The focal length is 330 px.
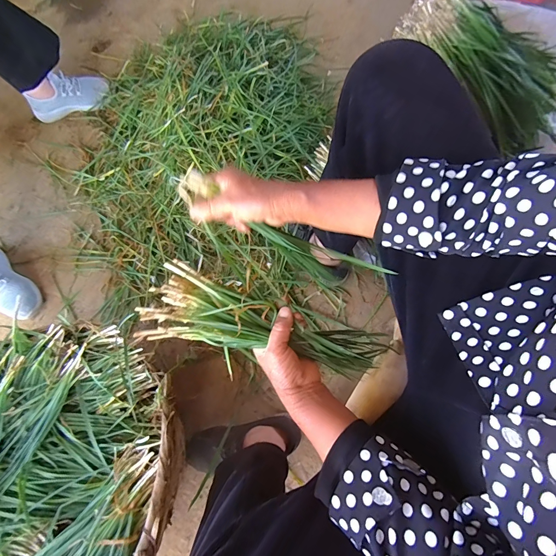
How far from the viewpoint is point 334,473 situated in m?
0.343

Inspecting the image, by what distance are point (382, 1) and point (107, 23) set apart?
2.767 ft

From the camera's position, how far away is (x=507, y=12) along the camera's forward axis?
88.2 centimetres

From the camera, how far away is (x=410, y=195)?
319 mm

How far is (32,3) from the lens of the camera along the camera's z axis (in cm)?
101.9

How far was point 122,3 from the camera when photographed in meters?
1.022

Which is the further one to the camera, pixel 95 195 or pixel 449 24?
pixel 95 195

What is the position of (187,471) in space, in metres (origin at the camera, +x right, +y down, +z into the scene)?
(-0.198, 0.423, 0.710)

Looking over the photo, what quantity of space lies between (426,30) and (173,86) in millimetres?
551

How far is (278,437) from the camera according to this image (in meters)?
0.612

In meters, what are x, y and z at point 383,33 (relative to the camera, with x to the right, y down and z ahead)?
(0.312, -0.725, 0.964)

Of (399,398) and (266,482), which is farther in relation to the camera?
(266,482)

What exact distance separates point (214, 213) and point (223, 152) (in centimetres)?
44.6

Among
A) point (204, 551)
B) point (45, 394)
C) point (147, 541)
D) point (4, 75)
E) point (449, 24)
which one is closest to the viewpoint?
point (204, 551)

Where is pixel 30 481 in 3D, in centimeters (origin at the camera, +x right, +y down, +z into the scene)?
(-39.9, 32.8, 52.5)

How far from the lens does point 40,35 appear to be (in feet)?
2.475

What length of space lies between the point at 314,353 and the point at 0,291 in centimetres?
75.6

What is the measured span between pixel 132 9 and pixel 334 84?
68.7 cm

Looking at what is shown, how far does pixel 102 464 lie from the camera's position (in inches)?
21.13

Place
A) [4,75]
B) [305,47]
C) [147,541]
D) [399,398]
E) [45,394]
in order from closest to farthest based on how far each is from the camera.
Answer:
[399,398] → [147,541] → [45,394] → [4,75] → [305,47]

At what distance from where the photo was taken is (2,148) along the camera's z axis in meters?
0.909

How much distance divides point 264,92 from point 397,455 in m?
0.841

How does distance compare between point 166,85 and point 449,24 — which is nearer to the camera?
point 449,24
